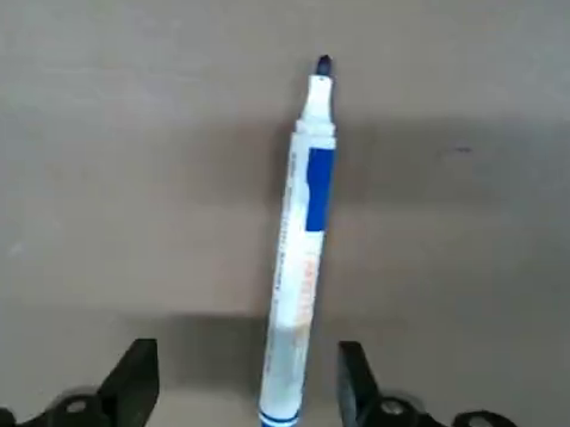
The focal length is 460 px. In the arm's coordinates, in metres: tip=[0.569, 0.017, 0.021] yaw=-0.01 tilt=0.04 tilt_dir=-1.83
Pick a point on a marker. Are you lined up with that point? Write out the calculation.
Marker: pixel (297, 262)
Where the gripper would land: (253, 333)
Error right in the image ≈ 0.016 m
Error up in the image ≈ 0.031 m
Image right, in the arm's axes = (cos(yaw), sin(yaw)) = (cos(-0.01), sin(-0.01)) = (1.000, -0.010)
Image up, in the arm's axes = (-sin(yaw), cos(yaw)) = (0.010, 1.000)
Move = error right * image right + error up * image up = 0.016 * (1.000, -0.010) + 0.031 * (0.010, 1.000) = (0.016, 0.031) m
Target = tip + move = (0.569, 0.017) + (0.016, 0.031) = (0.585, 0.048) m
Length of the move = sqrt(0.016^2 + 0.031^2) = 0.035 m
Lined up (within 0.02 m)? 0.035 >= 0.02, so no
